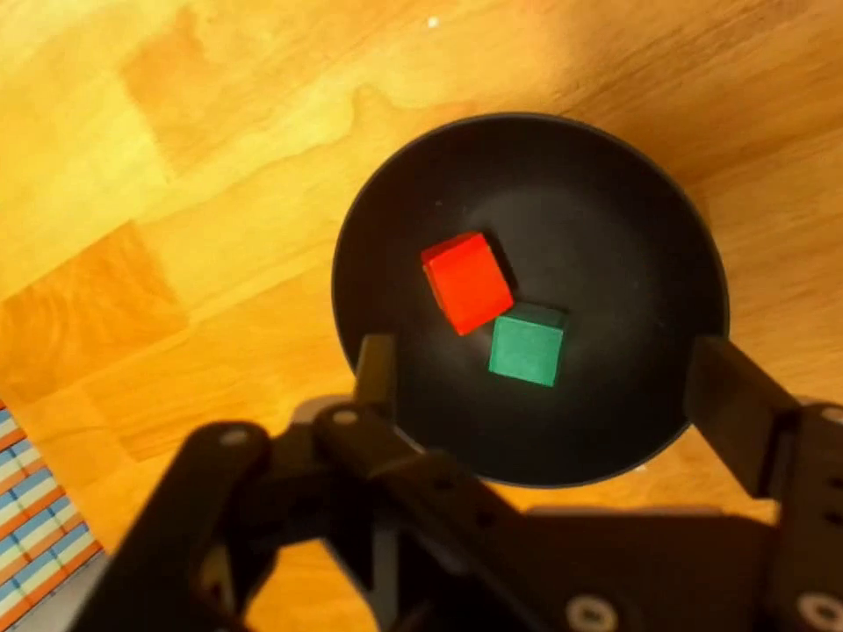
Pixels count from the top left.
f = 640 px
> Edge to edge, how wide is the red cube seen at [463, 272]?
Around 35 mm across.
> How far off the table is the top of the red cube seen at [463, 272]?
Its top is 32 mm up.
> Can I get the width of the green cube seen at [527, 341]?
Maybe 35 mm.
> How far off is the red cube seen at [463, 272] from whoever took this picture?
I'd say 320 mm.
